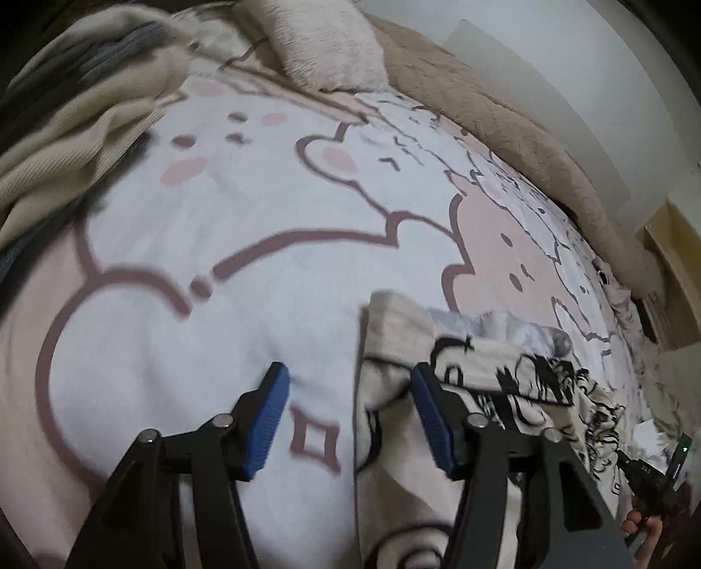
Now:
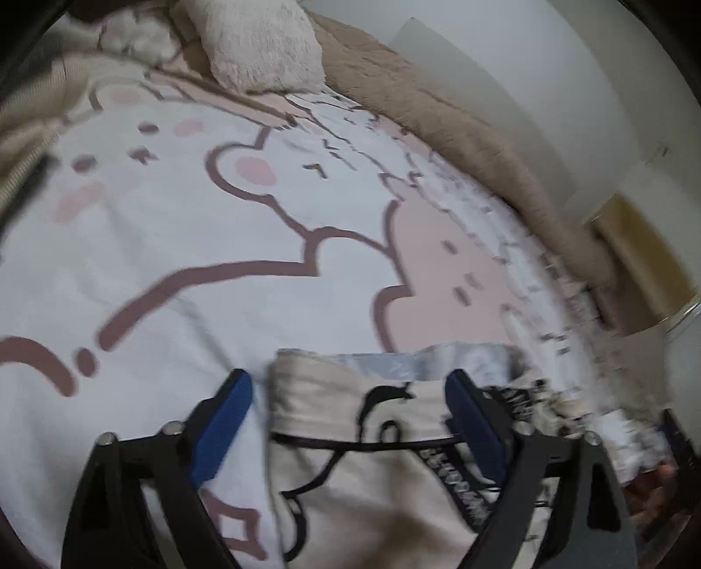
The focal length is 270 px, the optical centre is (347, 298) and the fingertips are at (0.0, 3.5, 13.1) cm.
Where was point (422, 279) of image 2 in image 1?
[482, 262]
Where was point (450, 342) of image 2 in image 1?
[504, 311]
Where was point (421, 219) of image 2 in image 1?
[481, 213]
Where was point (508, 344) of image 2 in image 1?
[555, 328]
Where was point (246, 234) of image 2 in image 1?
[339, 210]
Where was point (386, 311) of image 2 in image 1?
[452, 283]
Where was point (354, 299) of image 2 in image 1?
[427, 270]
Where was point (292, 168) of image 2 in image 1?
[370, 160]
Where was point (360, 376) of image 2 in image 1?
[433, 323]
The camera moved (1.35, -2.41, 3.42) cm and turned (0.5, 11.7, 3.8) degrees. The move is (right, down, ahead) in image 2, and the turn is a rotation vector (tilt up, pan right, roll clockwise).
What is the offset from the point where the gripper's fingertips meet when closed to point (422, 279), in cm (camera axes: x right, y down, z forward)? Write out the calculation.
In image 1: (482, 262)
Lens distortion: too large to triangulate
Estimated depth ≈ 23.8 cm
Right of the camera ≈ 6.8 cm
Down from the camera ≈ -1.7 cm
From the fingertips = (right, down, depth) - fingertips = (6.8, -1.7, 23.8) - (0.0, 3.5, 13.1) = (6.8, -5.2, 10.7) cm
Between the fingers? no
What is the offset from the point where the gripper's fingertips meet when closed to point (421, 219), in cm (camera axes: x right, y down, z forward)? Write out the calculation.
In image 1: (481, 213)
Lens distortion: too large to triangulate
Estimated depth ≈ 32.1 cm
Right of the camera ≈ 9.3 cm
Down from the camera ≈ -10.0 cm
From the fingertips = (right, down, depth) - fingertips = (9.3, -10.0, 32.1) - (0.0, 3.5, 13.1) = (9.3, -13.5, 19.0) cm
Between the fingers? no
